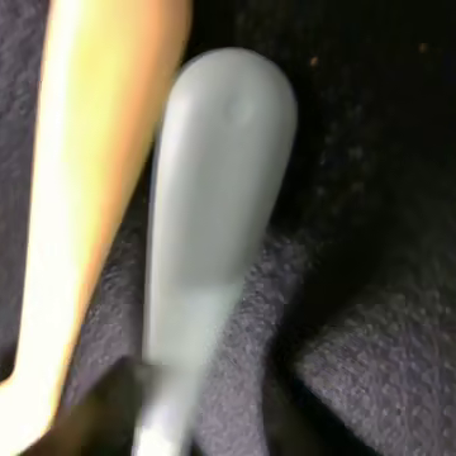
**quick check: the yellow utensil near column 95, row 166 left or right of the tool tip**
left

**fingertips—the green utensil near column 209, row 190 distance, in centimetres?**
4.6

